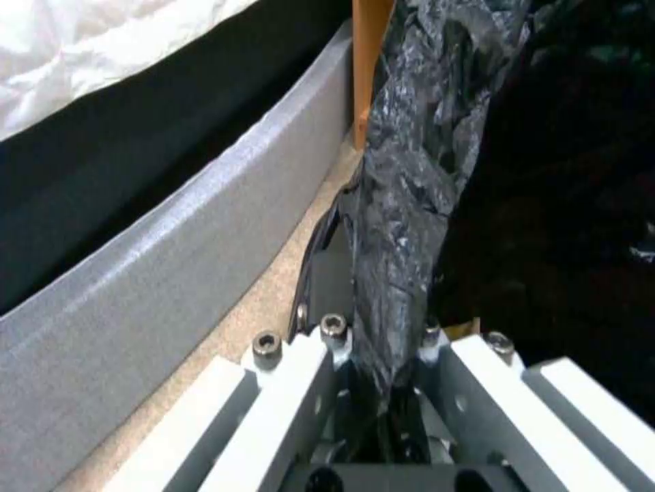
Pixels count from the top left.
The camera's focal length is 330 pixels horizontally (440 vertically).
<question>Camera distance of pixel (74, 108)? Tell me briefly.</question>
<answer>The distance from the camera to pixel (74, 108) is 349 mm.</answer>
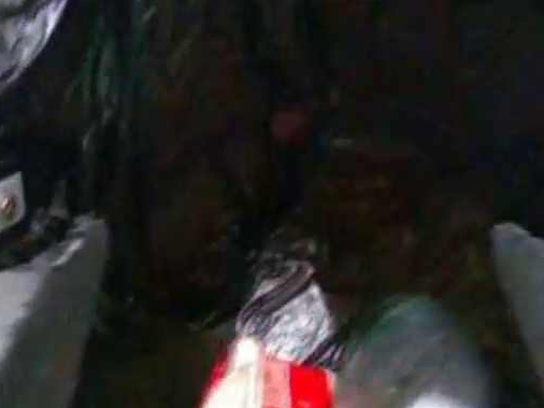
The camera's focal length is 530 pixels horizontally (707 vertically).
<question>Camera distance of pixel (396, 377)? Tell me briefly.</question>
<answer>The distance from the camera to pixel (396, 377) is 202 mm.</answer>
